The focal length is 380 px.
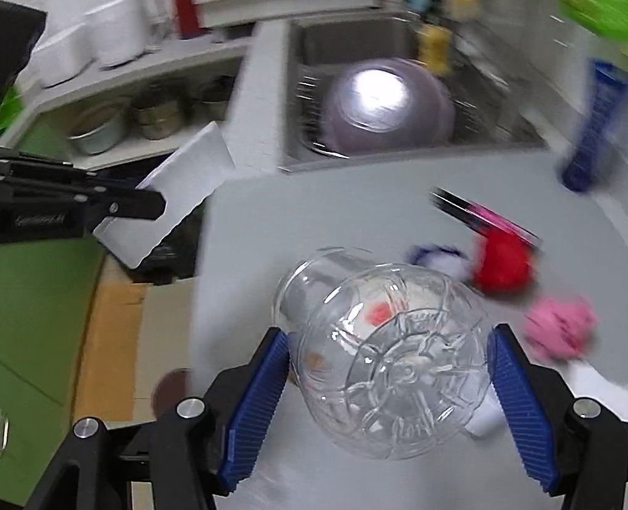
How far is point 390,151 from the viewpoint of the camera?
50.3 centimetres

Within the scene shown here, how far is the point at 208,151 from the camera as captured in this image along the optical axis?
247 mm

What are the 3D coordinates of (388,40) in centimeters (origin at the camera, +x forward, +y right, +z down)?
(100.1, 20.2, -64.4)

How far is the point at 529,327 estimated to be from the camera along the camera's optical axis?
11.47 inches

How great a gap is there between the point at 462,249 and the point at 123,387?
1.310 m

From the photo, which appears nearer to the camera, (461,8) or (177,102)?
(461,8)

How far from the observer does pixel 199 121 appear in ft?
4.742

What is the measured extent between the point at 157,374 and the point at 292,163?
1.072m

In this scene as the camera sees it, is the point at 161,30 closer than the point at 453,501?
No

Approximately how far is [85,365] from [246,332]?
4.359 ft

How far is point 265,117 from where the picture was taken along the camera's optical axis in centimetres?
60.6

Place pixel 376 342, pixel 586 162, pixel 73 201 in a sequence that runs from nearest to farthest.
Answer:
pixel 376 342 < pixel 73 201 < pixel 586 162

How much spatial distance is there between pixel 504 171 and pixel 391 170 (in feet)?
0.512

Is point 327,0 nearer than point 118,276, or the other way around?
point 327,0

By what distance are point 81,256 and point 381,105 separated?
145.6 centimetres

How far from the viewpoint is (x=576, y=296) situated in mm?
324

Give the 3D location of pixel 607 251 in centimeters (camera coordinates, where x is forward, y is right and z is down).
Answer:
(35.2, 34.2, -0.1)

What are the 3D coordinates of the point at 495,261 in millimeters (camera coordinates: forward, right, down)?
(319, 164, 7)

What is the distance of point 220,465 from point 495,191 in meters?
0.461

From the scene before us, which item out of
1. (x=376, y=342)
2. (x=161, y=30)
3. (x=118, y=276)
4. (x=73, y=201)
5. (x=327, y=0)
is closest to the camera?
(x=376, y=342)

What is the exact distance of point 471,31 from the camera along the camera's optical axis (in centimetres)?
75.6

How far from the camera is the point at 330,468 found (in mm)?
268

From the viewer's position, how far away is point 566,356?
26.9 centimetres
